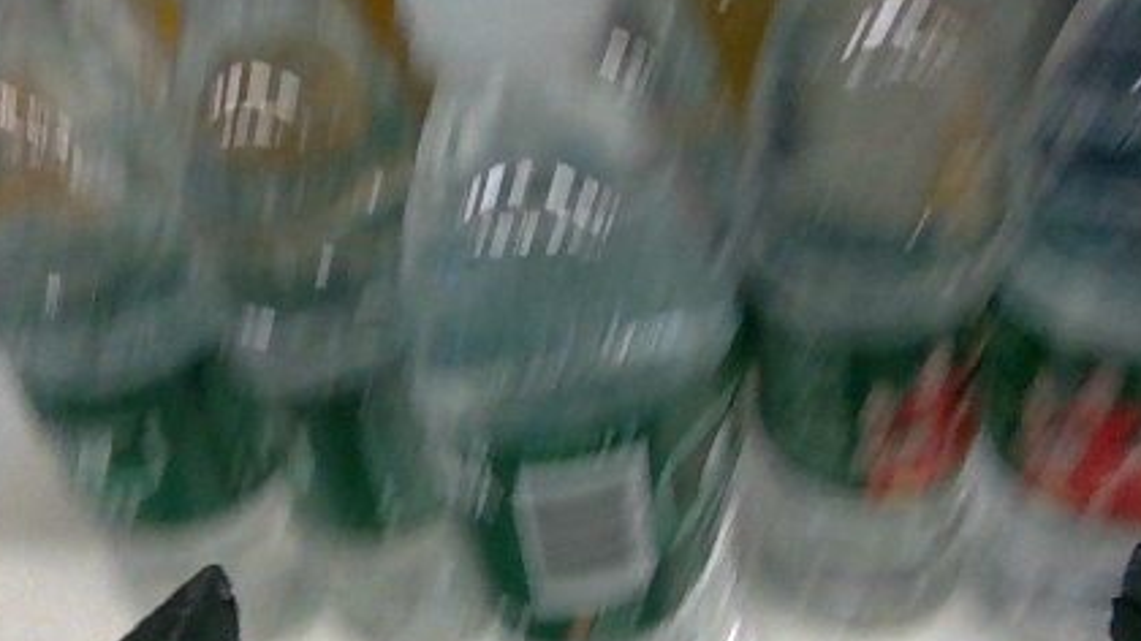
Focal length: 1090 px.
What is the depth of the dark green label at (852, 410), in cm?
27.0
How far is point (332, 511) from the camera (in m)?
0.283
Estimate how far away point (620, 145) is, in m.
0.173
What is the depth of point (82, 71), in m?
0.248
